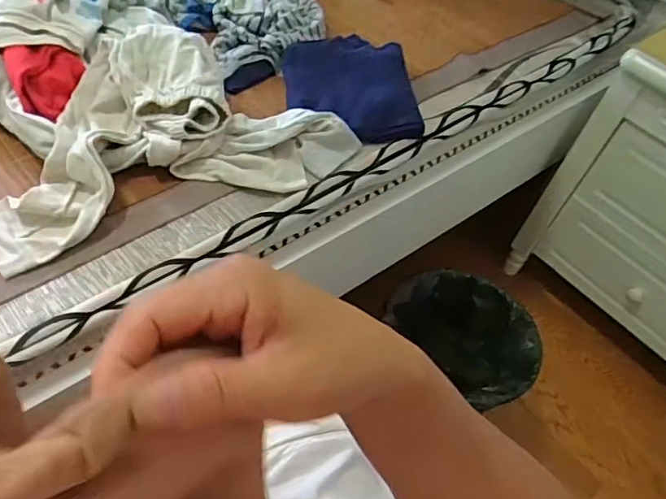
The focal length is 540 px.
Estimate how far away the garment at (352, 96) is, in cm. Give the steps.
Endpoints: (285, 99), (416, 100)
Physical size ≈ 17.9 cm
Size in pixels = sqrt((416 - 285)^2 + (100 - 99)^2) = 131 px
Distance from the camera = focal length * physical size / size in pixels = 540 * 17.9 / 131 = 73.8 cm
